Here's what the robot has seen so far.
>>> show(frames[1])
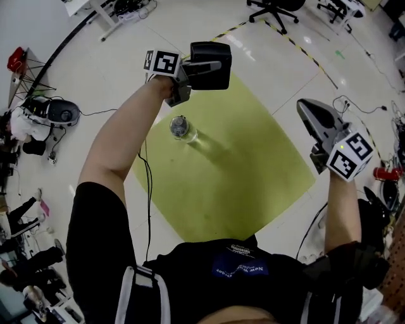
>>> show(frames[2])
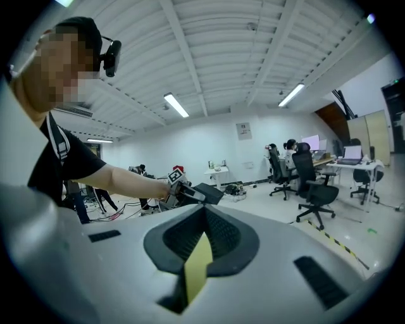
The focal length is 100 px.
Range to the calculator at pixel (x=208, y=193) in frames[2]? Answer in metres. 0.35 m.
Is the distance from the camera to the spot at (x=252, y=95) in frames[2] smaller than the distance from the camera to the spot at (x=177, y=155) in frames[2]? Yes.
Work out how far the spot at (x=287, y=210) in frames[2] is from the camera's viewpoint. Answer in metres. 1.22 m.
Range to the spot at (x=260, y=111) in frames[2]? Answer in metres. 2.99 m.
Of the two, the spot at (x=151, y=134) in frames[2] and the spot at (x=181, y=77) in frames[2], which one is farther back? The spot at (x=151, y=134) in frames[2].
